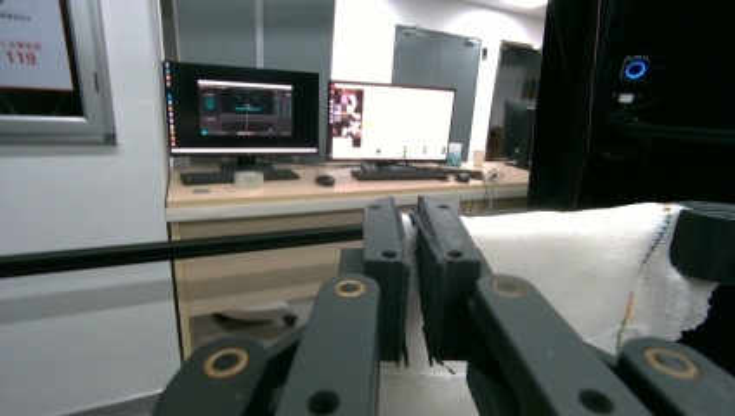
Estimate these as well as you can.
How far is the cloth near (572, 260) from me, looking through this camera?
roughly 0.145 meters
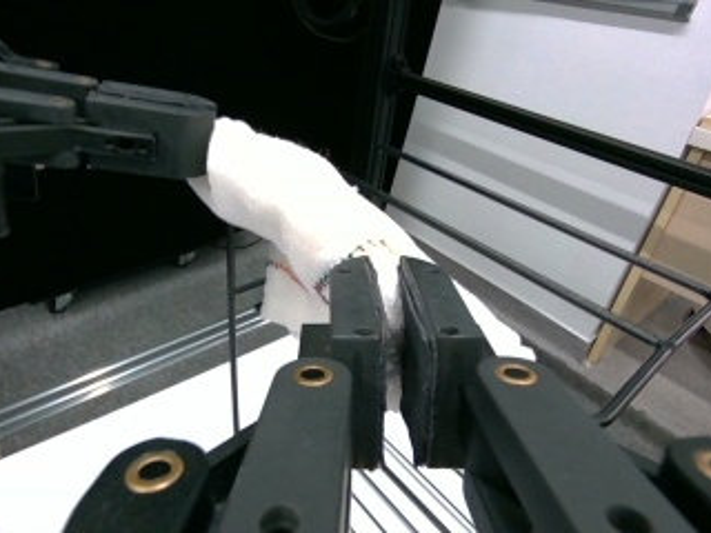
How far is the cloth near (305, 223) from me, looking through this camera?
roughly 0.150 meters
